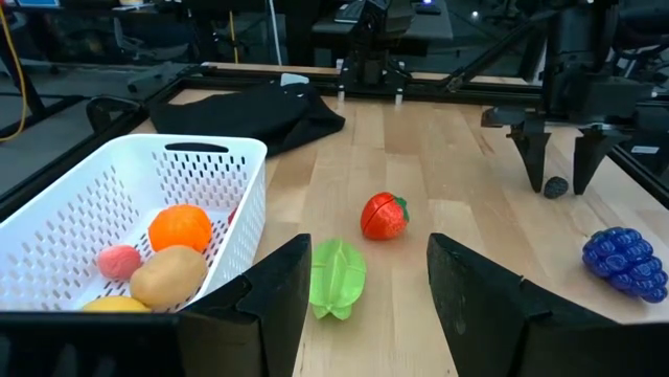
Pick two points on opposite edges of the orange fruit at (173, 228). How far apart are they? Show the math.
True size: about 5.2 cm
Opposite edges: (150, 227), (212, 230)
Size in pixels = sqrt((212 - 150)^2 + (230 - 227)^2) = 62 px
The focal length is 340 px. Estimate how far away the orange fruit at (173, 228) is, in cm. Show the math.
Depth = focal length * true size / size in pixels = 340 * 5.2 / 62 = 28.5 cm
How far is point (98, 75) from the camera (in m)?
3.145
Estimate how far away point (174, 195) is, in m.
0.350
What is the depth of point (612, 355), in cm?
4.2
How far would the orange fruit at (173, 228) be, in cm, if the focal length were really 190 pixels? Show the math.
Depth = focal length * true size / size in pixels = 190 * 5.2 / 62 = 15.9 cm
